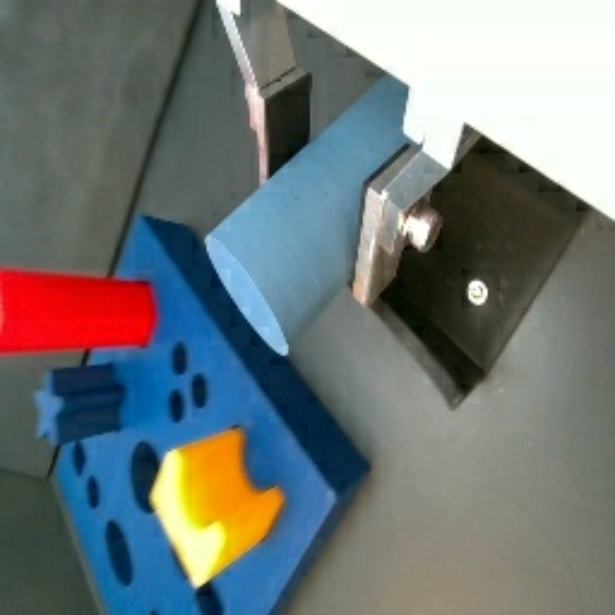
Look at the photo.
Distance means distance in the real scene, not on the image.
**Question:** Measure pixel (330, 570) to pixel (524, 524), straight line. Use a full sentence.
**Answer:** A straight line from pixel (330, 570) to pixel (524, 524) would be 12.7cm long.

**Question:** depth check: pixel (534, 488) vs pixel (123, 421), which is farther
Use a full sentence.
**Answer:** Comparing pixel (534, 488) with pixel (123, 421), the object at greater depth is pixel (123, 421).

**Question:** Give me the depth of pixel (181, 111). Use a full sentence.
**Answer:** The distance from the camera to pixel (181, 111) is 35.3cm.

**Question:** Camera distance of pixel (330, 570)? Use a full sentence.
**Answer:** The image puts pixel (330, 570) at a depth of 26.1cm.

